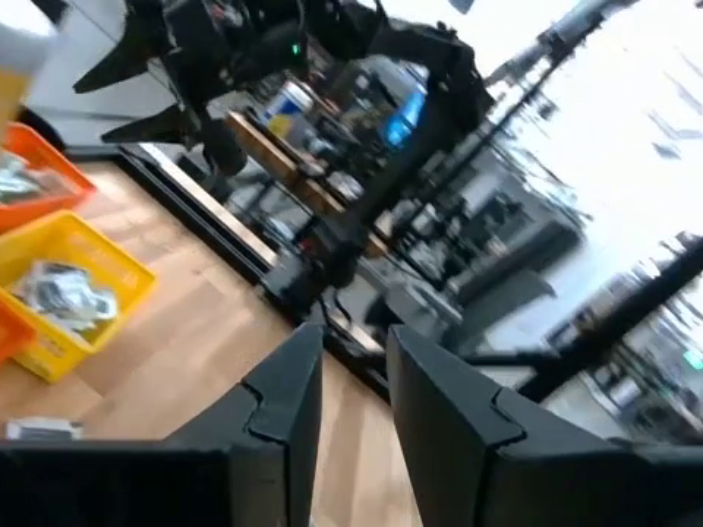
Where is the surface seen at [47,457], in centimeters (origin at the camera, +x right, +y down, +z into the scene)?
(-2.2, 1.4, 3.3)

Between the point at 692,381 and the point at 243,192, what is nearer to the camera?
the point at 243,192

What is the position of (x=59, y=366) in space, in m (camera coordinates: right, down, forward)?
(-0.222, 0.079, 0.340)

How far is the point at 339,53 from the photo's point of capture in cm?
46.7

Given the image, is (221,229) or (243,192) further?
(243,192)

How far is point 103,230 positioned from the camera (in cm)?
56.0

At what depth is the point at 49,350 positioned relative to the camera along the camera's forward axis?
13.08 inches

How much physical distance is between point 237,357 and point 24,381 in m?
0.257

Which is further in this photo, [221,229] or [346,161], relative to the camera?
[346,161]

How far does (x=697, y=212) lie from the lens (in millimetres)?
4231

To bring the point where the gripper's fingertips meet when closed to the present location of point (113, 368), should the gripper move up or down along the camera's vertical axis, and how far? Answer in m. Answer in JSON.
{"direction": "down", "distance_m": 0.075}

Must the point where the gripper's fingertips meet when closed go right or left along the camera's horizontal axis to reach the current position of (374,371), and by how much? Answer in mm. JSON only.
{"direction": "right", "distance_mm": 35}

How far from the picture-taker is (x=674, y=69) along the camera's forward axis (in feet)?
13.177

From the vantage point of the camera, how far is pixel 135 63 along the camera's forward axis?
39.9 centimetres

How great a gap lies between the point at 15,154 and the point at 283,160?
1.276m

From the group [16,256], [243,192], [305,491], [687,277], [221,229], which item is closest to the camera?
[305,491]

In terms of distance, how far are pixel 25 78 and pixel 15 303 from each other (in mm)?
153

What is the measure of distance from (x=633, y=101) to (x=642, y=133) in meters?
0.281

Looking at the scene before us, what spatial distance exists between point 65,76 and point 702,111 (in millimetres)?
4899

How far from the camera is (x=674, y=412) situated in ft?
14.747

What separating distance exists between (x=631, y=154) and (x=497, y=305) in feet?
9.330

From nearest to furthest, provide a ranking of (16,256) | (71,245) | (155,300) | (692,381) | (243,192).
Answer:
(16,256) → (71,245) → (155,300) → (243,192) → (692,381)

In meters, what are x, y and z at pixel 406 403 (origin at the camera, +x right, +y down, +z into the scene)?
(0.010, 0.026, 0.088)

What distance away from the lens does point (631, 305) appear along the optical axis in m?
0.686

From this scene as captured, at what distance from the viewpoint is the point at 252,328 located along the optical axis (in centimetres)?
64.4

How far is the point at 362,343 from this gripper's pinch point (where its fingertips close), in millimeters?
754

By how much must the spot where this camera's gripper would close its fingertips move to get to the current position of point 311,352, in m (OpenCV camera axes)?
(-0.008, -0.004, -0.022)
